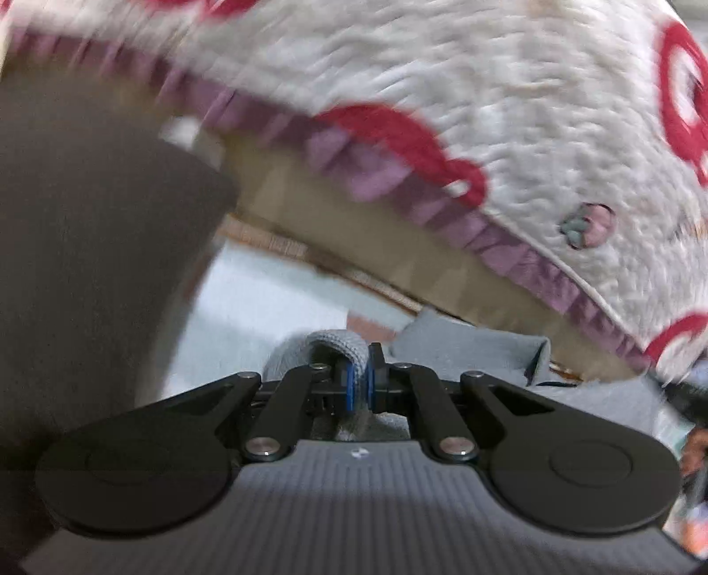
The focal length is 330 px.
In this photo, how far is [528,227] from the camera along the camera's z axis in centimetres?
32.4

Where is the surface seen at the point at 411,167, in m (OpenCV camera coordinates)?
(0.046, -0.096, 0.274)

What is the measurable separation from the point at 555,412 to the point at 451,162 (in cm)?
25.4

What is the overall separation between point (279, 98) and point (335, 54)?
6.1 cm

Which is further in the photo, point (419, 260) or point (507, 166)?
point (419, 260)

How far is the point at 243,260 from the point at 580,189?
35.3cm

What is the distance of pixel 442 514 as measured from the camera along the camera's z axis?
43mm

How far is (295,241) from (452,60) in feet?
0.775

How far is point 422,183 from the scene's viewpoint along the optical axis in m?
0.289

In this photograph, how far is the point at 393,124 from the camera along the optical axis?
253mm

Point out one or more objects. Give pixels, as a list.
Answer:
- soft grey knitted sweater (478,350)
- large dark brown-grey fabric mass (89,248)

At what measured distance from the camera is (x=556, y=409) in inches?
2.67

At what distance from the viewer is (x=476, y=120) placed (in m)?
0.254

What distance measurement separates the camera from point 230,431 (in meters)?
0.071

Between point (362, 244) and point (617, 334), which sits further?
point (617, 334)

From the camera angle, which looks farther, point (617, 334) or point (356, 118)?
point (617, 334)

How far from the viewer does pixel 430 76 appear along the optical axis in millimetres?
231

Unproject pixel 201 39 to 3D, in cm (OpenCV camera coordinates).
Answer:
(-13.0, -20.0, 20.0)
